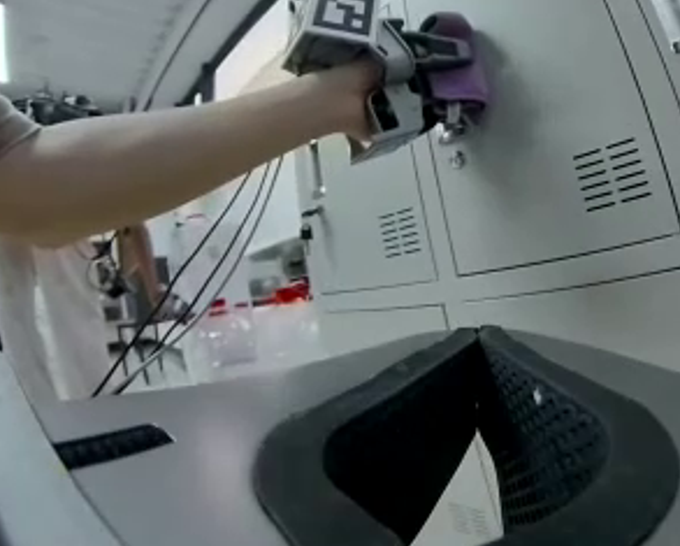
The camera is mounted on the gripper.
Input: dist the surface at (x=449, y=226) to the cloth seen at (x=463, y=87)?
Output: 17.0 cm.
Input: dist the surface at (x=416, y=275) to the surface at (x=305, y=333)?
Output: 80.0 cm.
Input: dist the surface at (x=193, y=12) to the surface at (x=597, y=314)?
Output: 341.9 cm.
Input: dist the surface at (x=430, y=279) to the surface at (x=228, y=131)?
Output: 29.6 cm.
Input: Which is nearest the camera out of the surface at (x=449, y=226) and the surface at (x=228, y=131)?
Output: The surface at (x=228, y=131).
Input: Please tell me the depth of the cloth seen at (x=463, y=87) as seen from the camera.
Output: 31.5 cm.
